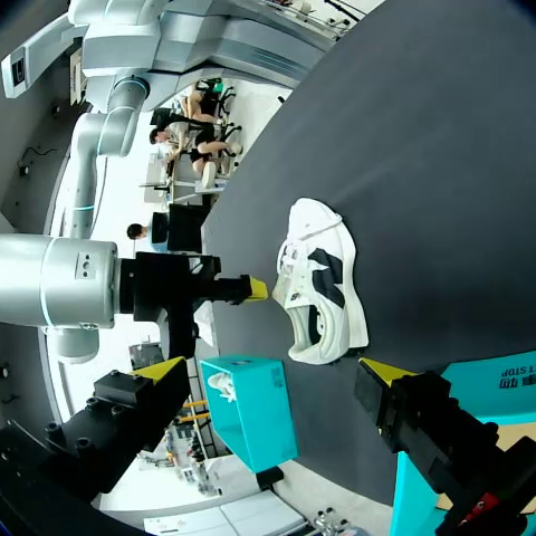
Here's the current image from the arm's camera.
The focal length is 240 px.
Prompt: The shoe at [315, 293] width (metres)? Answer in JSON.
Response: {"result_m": 0.125}

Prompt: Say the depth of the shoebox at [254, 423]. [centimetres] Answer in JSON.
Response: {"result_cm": 48.8}

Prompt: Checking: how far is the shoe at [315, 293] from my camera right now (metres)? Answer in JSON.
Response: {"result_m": 0.333}

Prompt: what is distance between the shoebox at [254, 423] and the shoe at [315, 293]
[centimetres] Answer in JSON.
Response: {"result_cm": 38.4}

